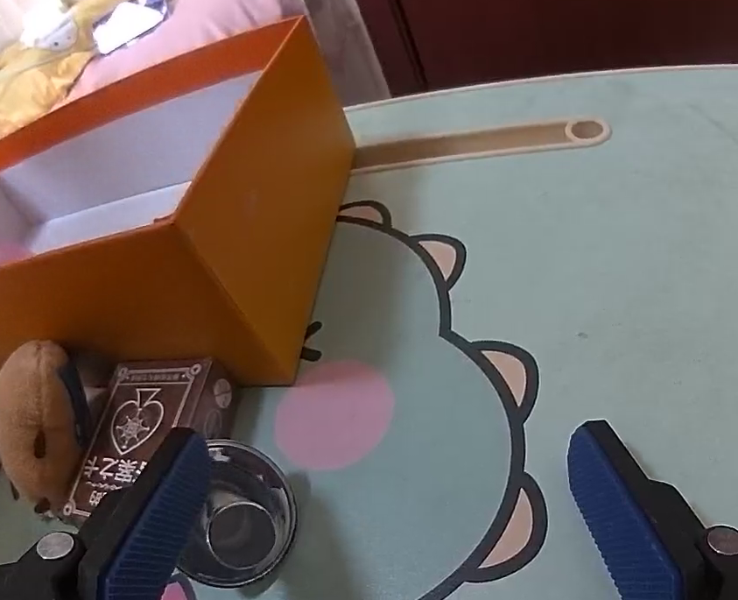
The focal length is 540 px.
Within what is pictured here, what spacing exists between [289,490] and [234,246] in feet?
0.213

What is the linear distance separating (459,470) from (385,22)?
2.958 ft

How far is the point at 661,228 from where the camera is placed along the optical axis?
0.152 meters

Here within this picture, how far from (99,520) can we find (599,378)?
0.384 ft

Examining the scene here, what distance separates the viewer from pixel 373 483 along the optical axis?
0.427ft

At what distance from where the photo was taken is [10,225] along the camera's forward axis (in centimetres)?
28.8

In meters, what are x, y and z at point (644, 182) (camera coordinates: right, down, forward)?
(0.096, -0.041, 0.168)

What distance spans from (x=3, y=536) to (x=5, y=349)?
3.01 inches

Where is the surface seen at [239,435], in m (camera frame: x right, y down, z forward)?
(-0.039, 0.041, 0.155)

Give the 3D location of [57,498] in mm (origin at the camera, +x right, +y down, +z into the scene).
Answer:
(-95, 60, 136)

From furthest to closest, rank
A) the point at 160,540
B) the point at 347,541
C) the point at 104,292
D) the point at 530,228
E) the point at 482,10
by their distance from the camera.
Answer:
the point at 482,10
the point at 530,228
the point at 104,292
the point at 347,541
the point at 160,540

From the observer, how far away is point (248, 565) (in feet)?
0.397

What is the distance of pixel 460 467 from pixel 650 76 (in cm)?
19.6

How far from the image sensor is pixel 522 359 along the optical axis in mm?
141

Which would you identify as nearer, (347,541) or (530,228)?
(347,541)

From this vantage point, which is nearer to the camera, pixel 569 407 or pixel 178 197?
pixel 569 407

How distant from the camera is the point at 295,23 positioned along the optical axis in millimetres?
197

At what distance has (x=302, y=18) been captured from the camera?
0.194 metres

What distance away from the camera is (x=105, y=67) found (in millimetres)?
727

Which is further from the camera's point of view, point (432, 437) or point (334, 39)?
point (334, 39)

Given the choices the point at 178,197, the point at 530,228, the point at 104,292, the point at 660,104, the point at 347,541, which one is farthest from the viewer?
the point at 178,197

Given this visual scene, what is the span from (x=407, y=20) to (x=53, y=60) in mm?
626

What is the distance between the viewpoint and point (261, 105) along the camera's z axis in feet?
0.520
